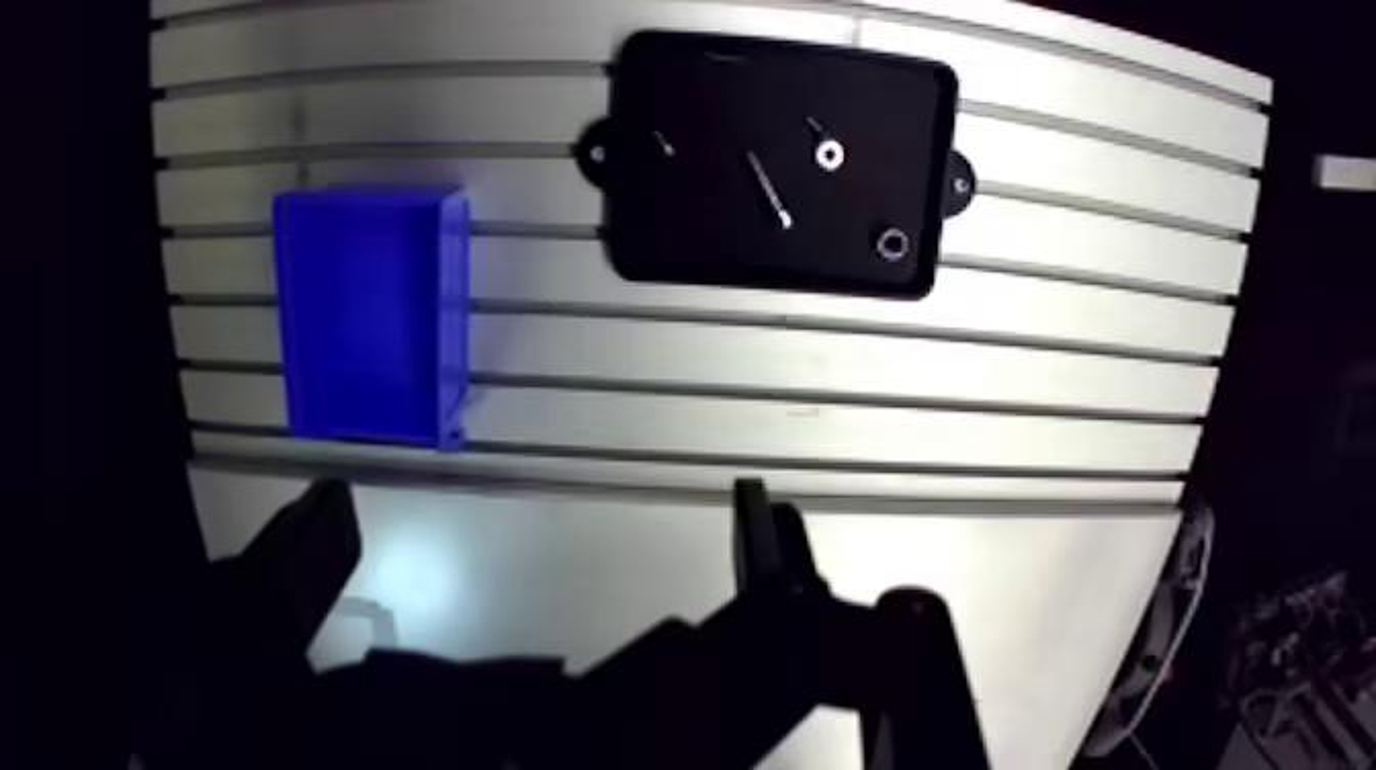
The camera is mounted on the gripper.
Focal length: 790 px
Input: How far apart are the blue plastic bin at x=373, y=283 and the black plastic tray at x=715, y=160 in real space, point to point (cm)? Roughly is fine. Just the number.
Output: 23
